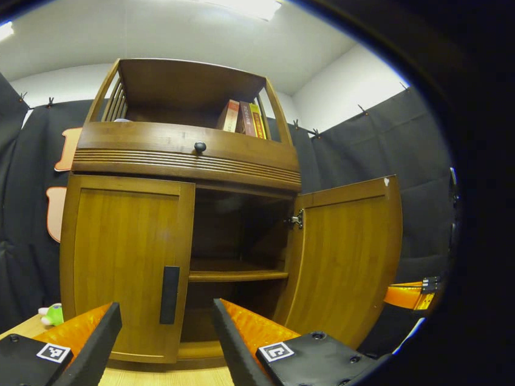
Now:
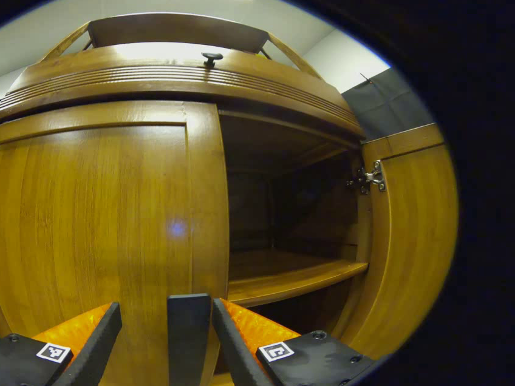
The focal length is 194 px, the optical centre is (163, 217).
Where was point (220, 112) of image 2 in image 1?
[198, 187]
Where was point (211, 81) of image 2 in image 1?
[197, 167]
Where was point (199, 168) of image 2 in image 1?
[181, 218]
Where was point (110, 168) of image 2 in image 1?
[143, 215]
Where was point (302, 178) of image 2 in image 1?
[263, 212]
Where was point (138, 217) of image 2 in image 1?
[153, 237]
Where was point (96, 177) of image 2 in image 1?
[137, 218]
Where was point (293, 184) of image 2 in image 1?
[257, 216]
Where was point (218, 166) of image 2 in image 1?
[190, 217]
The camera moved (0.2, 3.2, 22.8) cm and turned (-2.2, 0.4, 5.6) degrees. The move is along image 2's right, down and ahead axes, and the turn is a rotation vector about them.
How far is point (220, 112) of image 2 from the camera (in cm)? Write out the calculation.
In image 1: (198, 187)
Lens distortion: too large to triangulate
Depth by eye ≈ 17.2 cm
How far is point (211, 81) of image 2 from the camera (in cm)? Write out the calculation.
In image 1: (197, 167)
Lens distortion: too large to triangulate
Depth by eye ≈ 16.0 cm
